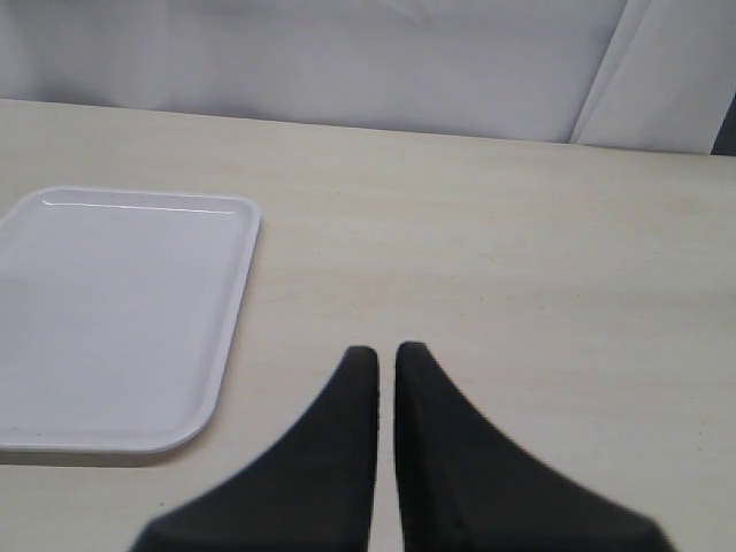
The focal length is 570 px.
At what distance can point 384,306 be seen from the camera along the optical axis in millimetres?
424

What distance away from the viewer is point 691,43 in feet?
2.007

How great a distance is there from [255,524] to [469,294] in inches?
15.74

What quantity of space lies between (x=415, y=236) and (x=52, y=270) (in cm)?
29.1

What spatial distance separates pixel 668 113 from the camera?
664 millimetres

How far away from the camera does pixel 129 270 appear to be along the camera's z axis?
43.4 centimetres

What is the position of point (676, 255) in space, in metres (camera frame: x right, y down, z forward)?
(0.277, 0.002, 0.512)

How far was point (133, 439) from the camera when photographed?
30.9 cm

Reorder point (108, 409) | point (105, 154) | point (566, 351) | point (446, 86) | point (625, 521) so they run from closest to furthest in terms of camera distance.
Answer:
point (625, 521) → point (108, 409) → point (566, 351) → point (105, 154) → point (446, 86)

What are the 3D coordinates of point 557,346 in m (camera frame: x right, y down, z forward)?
(0.135, 0.066, 0.403)

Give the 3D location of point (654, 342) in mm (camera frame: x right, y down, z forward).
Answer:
(210, 64, 416)

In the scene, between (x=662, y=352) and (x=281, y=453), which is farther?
(x=662, y=352)

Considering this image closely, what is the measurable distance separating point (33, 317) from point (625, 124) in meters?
0.638

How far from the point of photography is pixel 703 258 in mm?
512

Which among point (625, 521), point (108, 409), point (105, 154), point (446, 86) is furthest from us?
point (446, 86)

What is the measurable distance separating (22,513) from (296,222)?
296mm

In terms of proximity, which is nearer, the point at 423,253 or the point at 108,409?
the point at 108,409

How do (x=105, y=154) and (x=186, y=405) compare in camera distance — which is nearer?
(x=186, y=405)

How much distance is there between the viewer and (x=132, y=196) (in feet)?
1.671

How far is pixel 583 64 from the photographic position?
0.652 metres

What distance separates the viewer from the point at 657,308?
0.448 metres

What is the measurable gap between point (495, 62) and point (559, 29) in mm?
75

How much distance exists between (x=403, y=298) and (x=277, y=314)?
0.096 metres
